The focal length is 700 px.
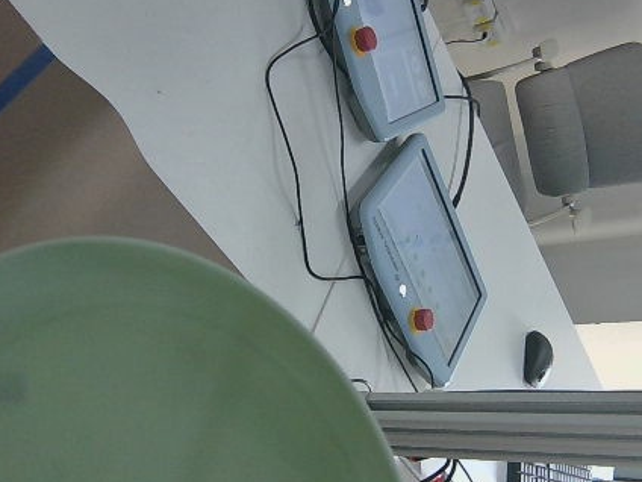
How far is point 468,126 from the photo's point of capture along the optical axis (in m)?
1.16

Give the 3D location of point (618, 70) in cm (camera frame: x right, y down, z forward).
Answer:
(90.9, -52.2, 209.4)

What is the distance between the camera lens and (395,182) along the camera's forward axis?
2.923 feet

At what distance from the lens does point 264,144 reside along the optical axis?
73.6 centimetres

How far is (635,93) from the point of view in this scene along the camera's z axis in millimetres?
2096

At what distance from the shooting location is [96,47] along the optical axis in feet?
1.90

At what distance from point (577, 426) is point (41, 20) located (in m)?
0.49

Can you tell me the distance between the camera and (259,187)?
2.382 ft

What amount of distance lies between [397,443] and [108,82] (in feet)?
1.26

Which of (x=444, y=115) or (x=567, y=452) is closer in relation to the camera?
(x=567, y=452)

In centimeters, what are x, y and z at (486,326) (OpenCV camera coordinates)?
(27.6, 14.3, 115.3)

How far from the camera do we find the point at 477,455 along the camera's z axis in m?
0.56

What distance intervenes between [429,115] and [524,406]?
1.803 ft

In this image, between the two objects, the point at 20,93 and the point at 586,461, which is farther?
the point at 586,461

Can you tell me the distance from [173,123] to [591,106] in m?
1.86

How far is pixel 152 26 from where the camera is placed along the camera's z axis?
2.066ft

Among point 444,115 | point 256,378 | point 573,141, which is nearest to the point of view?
point 256,378

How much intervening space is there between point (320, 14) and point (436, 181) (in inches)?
11.31

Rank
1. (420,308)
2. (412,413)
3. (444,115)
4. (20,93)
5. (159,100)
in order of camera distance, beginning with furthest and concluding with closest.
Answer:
(444,115), (420,308), (159,100), (412,413), (20,93)

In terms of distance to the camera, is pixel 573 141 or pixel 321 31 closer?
pixel 321 31

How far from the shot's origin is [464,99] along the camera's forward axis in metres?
1.16

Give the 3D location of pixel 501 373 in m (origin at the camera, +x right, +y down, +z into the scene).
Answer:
(0.310, 0.227, 1.181)

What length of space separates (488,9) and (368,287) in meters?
1.76
